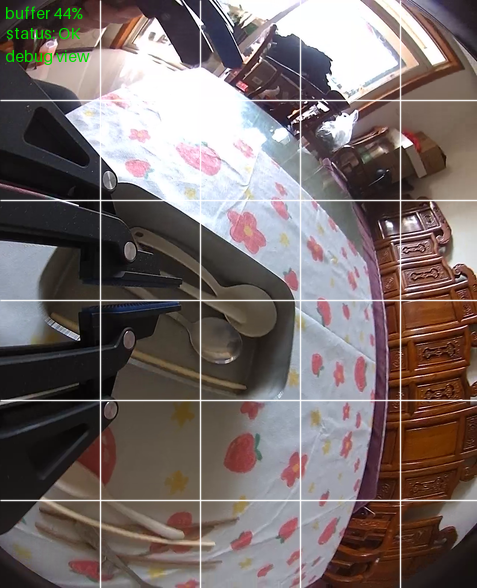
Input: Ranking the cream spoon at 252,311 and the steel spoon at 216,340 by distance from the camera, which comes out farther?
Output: the cream spoon
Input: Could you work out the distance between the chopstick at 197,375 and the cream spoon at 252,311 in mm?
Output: 86 mm
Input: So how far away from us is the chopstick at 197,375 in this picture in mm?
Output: 195 mm
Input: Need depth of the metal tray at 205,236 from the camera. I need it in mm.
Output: 190 mm
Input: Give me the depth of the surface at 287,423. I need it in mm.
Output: 248 mm
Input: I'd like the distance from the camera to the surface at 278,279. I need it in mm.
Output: 223 mm
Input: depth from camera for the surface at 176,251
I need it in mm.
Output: 197 mm
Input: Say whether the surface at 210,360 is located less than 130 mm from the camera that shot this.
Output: no
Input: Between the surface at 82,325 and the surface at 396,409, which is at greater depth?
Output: the surface at 396,409
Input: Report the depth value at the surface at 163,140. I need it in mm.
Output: 260 mm
